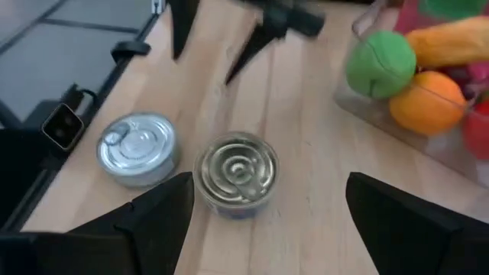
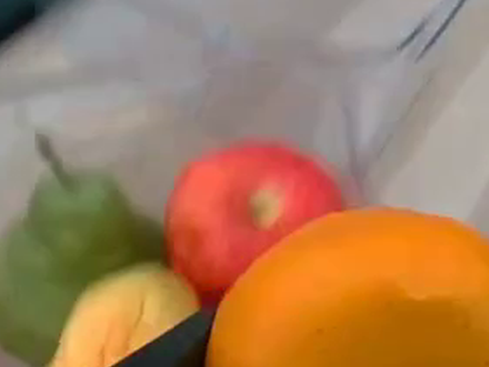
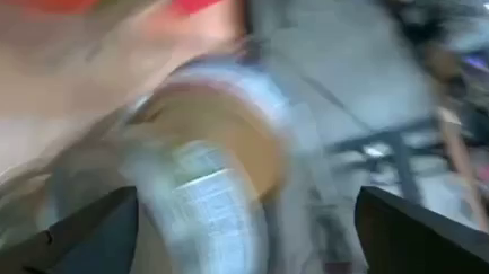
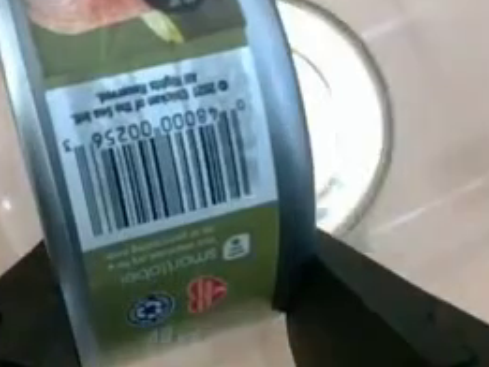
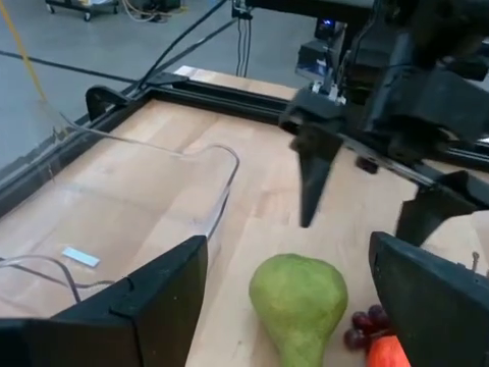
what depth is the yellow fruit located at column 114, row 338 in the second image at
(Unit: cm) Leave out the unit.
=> 16.9
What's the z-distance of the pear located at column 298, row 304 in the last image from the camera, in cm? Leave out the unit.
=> 24.3
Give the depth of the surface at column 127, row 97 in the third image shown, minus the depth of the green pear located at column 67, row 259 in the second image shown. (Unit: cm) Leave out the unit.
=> 5.7
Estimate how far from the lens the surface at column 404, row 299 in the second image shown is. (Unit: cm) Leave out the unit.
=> 7.4
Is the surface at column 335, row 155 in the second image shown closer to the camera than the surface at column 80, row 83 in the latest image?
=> Yes
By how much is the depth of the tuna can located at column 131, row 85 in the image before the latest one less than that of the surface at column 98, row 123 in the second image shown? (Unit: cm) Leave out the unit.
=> 27.7
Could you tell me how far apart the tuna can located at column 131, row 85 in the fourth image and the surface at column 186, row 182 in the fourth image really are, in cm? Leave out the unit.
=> 1.3
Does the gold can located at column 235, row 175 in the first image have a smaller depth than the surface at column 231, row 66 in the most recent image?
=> Yes
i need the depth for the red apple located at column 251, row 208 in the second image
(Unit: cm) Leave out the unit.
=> 20.9
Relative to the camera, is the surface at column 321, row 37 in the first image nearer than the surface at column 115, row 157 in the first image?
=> No
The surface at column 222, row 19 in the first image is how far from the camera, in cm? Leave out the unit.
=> 48.1
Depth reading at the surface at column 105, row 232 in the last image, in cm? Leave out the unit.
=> 36.0
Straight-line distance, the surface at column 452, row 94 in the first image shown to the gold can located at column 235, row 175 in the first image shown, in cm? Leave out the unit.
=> 25.1
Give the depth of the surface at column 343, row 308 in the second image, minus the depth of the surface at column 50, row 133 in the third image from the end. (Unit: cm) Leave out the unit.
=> -13.3
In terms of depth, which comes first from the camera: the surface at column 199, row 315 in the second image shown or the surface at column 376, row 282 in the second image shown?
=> surface at column 376, row 282 in the second image shown
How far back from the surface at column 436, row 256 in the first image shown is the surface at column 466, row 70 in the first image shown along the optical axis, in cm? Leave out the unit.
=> 25.0
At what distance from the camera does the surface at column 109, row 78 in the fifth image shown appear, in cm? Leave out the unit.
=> 260.1
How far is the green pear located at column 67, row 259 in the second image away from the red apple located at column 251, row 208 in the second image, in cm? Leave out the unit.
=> 6.8
